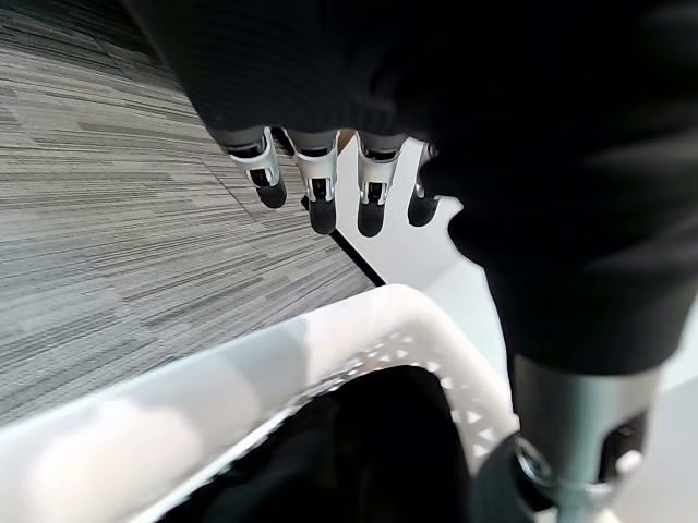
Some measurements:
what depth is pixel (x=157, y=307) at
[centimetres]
~60.7 cm

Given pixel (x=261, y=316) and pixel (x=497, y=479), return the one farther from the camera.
pixel (x=261, y=316)

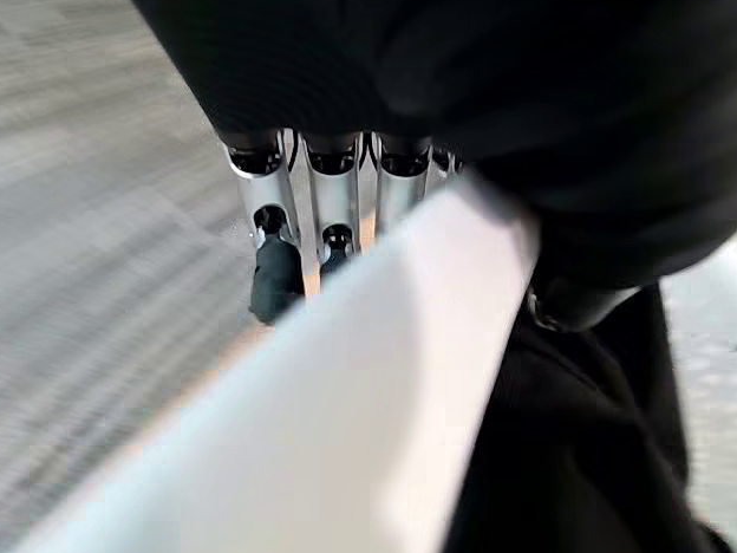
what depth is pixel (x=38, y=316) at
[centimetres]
~43.0 cm

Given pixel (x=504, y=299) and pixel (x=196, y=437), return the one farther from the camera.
pixel (x=504, y=299)

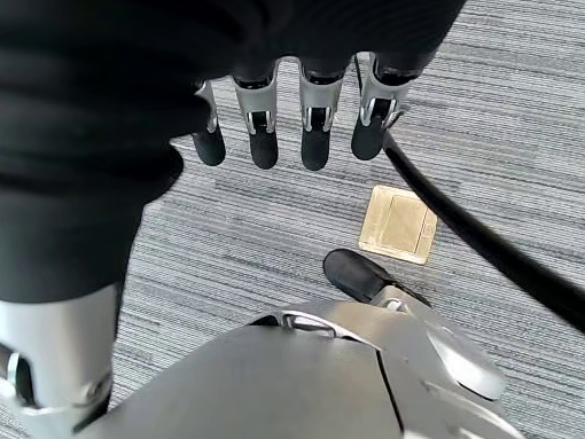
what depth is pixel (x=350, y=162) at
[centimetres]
~58.9 cm

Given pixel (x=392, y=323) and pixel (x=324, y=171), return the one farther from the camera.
pixel (x=324, y=171)

